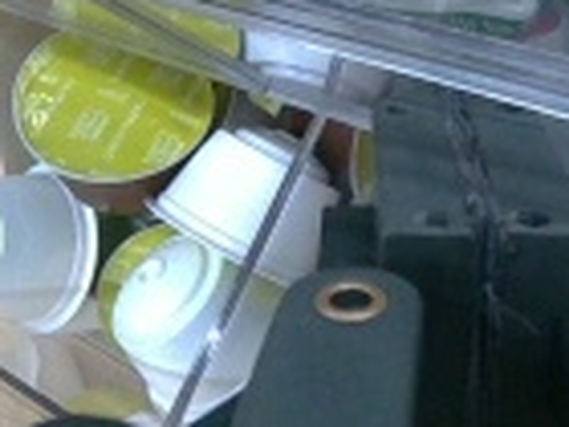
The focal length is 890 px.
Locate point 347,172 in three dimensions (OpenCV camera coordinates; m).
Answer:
(0.017, -0.011, 0.234)

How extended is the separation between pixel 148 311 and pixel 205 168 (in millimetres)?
40

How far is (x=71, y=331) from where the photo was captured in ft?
0.93

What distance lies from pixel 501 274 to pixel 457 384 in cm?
1.1

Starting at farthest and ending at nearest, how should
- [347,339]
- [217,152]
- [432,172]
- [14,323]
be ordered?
[14,323]
[217,152]
[432,172]
[347,339]

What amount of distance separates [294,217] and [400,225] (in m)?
0.15

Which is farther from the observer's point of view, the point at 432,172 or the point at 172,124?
the point at 172,124

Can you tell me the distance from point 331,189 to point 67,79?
84 mm

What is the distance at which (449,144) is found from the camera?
9.7 cm

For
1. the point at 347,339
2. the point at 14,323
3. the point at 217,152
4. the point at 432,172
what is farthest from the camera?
the point at 14,323

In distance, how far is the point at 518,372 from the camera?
8.0cm

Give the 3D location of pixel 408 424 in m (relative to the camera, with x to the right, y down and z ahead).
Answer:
(0.008, 0.014, 0.060)

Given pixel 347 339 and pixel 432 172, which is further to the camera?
pixel 432 172

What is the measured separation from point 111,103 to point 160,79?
0.01 meters

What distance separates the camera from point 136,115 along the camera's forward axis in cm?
24.3

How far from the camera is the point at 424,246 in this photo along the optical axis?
7.9cm

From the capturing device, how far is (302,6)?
0.12 m

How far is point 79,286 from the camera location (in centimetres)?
27.6

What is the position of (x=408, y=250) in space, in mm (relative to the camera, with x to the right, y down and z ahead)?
(11, 3, 79)

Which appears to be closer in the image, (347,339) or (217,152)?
(347,339)

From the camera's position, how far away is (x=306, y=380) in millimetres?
64

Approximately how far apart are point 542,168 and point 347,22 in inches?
1.18

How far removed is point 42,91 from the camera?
25.5 cm
